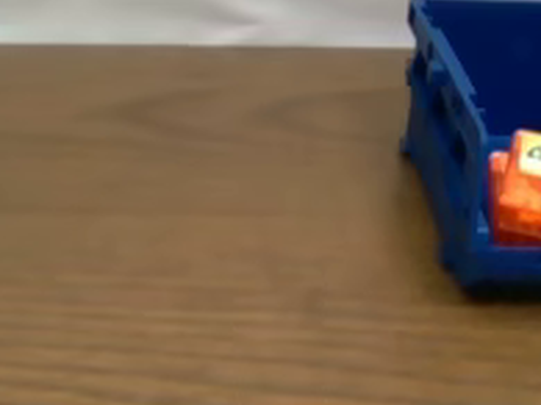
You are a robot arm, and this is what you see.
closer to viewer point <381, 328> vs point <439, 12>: Point <381, 328>
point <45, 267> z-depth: 15.6 inches
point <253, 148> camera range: 19.6 inches
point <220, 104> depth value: 21.3 inches
